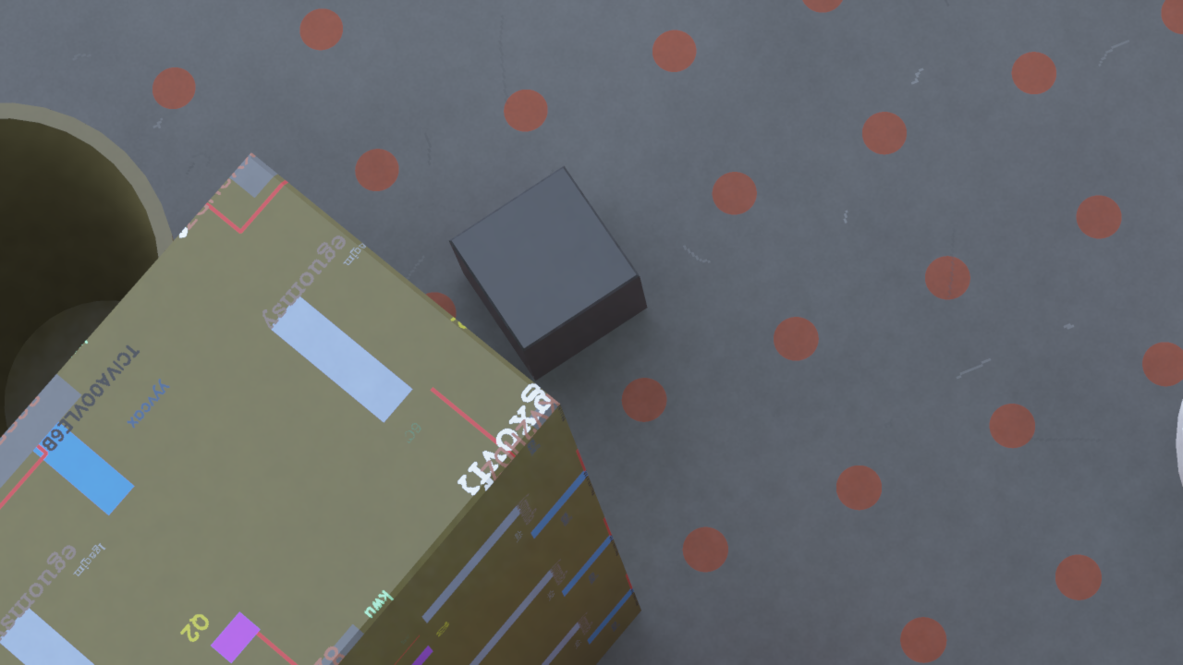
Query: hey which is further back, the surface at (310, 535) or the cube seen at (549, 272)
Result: the cube seen at (549, 272)
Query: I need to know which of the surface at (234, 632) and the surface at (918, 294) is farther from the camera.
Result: the surface at (918, 294)
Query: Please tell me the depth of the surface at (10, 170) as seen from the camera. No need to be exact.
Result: 653 millimeters
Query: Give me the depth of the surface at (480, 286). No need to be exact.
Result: 693 millimeters
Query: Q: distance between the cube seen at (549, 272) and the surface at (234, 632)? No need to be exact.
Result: 204 millimeters
